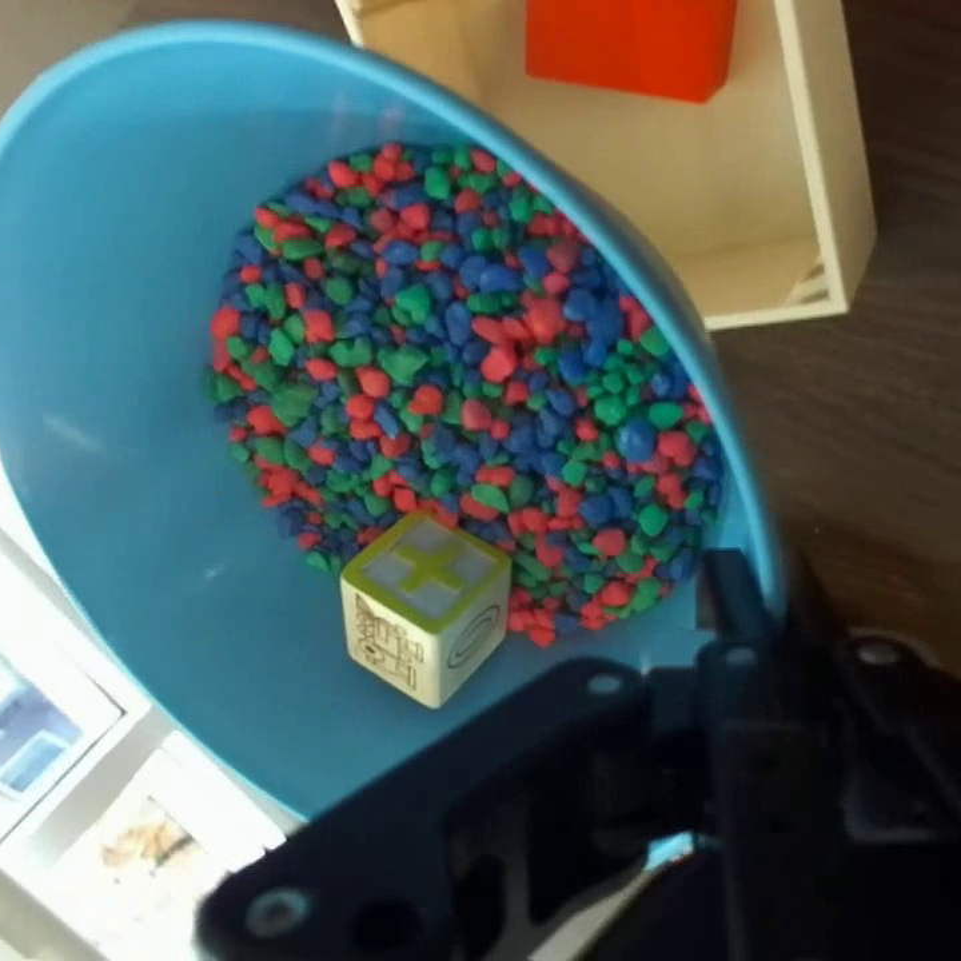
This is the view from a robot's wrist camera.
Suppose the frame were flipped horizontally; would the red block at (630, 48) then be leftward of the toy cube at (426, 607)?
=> Yes.
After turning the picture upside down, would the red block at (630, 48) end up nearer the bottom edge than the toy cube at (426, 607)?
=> Yes.
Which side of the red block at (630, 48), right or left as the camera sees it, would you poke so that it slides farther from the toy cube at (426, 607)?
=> Left.
